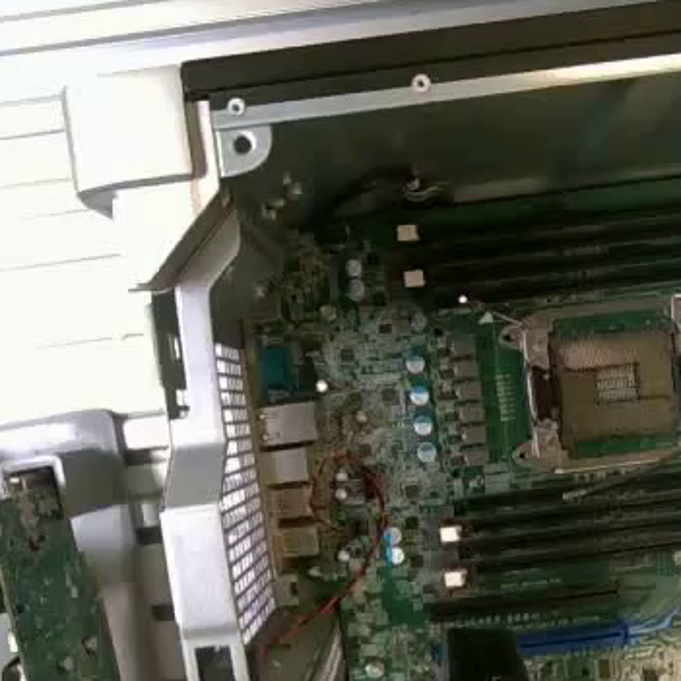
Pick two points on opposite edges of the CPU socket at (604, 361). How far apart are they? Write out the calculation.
Actual size ≈ 7.5 cm
Edges: (598, 304), (616, 466)
Size in the image = sqrt((616 - 598)^2 + (466 - 304)^2) = 163 px
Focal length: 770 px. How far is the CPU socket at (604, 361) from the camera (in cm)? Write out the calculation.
Distance from the camera = focal length * actual size / size in the image = 770 * 7.5 / 163 = 35.4 cm
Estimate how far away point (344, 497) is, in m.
0.349
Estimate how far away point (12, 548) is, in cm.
30.2
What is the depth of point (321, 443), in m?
0.356
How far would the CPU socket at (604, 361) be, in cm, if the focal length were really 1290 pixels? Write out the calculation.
Distance from the camera = focal length * actual size / size in the image = 1290 * 7.5 / 163 = 59.4 cm
